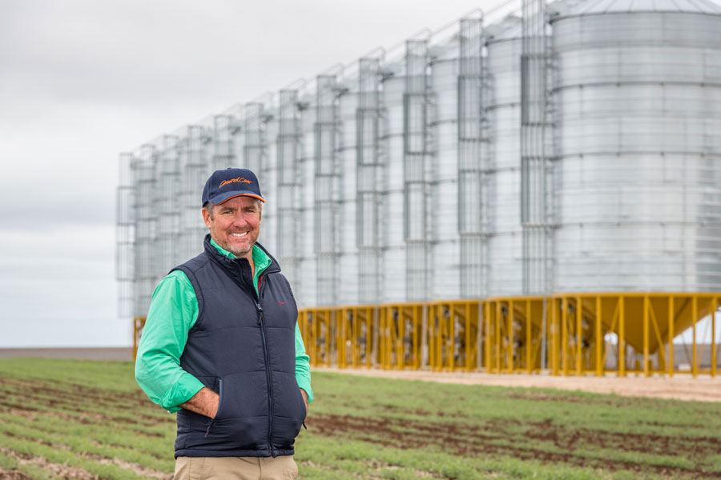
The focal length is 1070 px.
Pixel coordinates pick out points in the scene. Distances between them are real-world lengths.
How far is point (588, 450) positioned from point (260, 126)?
58.7 metres

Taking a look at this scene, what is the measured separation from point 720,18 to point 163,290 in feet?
135

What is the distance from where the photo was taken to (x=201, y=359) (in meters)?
4.78

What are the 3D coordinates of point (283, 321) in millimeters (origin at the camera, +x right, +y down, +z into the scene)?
(-359, 381, 5023)

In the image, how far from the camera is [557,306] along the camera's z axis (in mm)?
42688

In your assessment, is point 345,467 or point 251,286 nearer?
point 251,286

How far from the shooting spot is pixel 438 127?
53.8 metres

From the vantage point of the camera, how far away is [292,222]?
229ft

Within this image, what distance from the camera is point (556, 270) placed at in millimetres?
42094

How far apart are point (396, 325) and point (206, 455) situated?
53957 millimetres

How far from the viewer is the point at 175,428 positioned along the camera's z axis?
70.7 feet

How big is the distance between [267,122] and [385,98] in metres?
16.9

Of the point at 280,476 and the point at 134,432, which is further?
the point at 134,432

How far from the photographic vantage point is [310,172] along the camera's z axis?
226ft

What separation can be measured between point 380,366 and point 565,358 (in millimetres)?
18735

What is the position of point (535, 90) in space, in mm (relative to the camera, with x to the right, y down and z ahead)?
(7111, -6069, 43500)

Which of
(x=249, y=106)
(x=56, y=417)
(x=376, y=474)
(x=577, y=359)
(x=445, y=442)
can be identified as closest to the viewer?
(x=376, y=474)

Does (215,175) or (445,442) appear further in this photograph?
(445,442)

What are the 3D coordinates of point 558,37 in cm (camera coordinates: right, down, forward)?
(803, -823, 4338)

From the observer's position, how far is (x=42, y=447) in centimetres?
1691

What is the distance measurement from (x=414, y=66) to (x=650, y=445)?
3863 centimetres

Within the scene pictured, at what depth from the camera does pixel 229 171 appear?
5078mm

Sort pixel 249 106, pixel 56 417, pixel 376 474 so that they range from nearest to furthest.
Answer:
pixel 376 474, pixel 56 417, pixel 249 106
